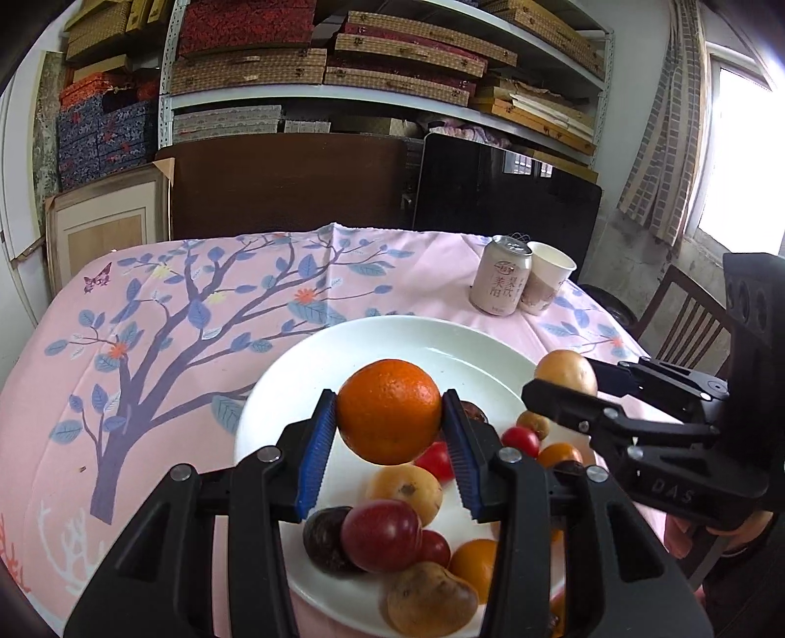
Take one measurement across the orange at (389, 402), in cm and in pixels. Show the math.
Actual size ≈ 4.3 cm
Endpoints: (389, 358), (389, 465)
Apparent size = 465 − 358 = 107 px
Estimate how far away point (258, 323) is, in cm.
29.4
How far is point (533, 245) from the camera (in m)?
0.368
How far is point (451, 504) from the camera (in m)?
0.170
